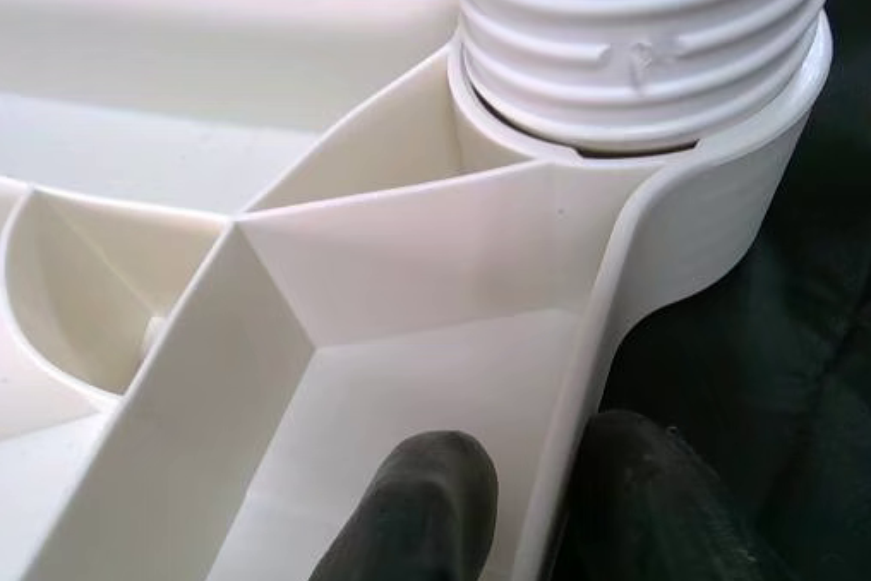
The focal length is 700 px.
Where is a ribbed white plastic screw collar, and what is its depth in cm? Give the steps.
Location: (599, 69)
Endpoints: (468, 70), (794, 70)
Size in pixels = 794 - 468 = 326 px
Real size: about 4.7 cm
Depth = focal length * real size / size in pixels = 700 * 4.7 / 326 = 10.1 cm
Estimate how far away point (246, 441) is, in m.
0.133
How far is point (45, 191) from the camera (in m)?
0.133
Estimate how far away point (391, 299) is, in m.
0.134
